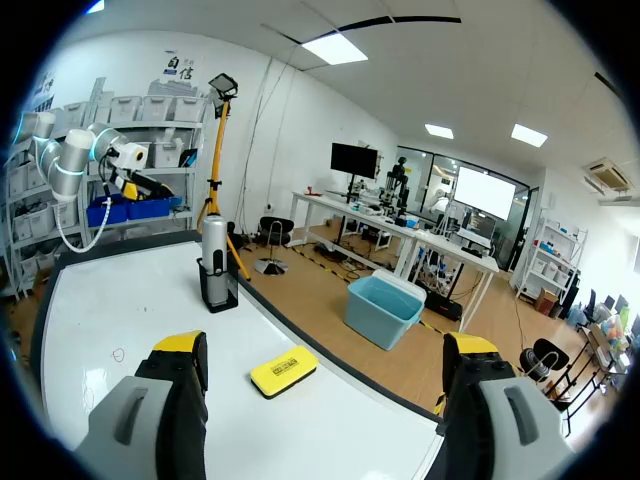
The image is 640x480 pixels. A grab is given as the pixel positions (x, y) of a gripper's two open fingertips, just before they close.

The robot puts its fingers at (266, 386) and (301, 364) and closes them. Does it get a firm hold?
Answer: No

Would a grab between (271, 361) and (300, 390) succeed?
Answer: Yes

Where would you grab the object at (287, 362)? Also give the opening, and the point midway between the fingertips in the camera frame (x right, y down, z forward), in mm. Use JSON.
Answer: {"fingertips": [[272, 358], [304, 390]], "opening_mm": 82, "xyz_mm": [-60, 208, 290]}

